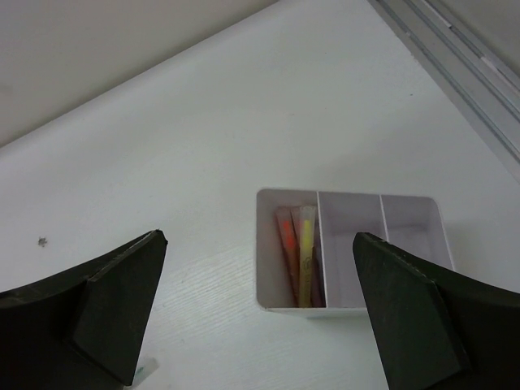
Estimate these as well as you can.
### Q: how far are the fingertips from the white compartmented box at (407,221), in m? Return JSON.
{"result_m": 0.220}

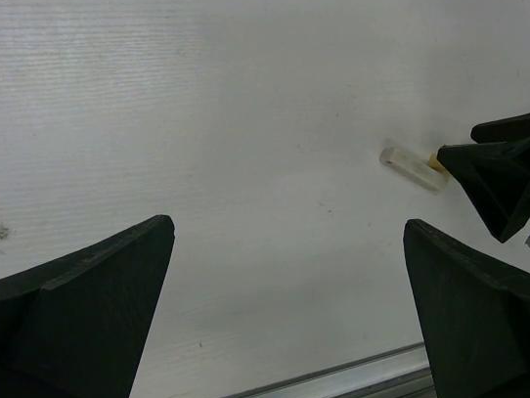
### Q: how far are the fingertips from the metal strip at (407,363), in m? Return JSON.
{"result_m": 0.236}

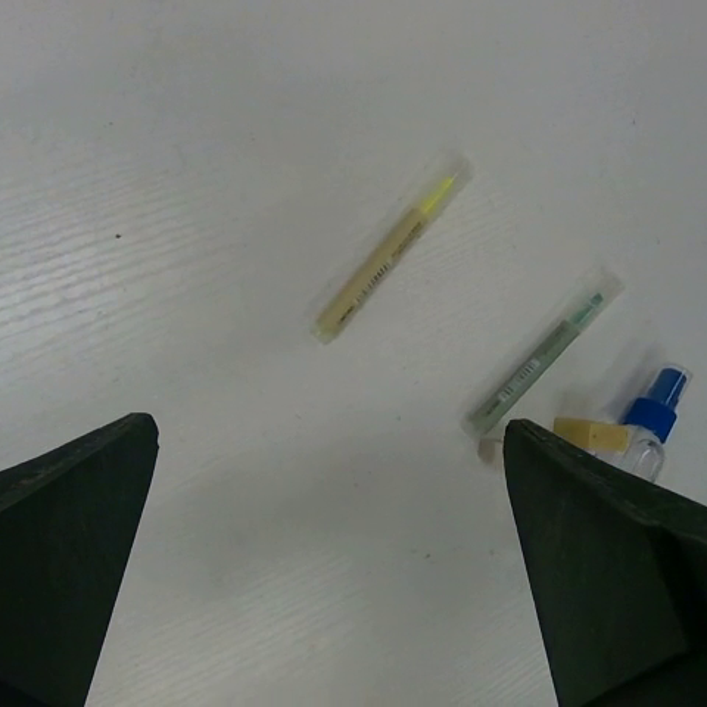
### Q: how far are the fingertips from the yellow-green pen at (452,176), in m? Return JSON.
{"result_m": 0.197}

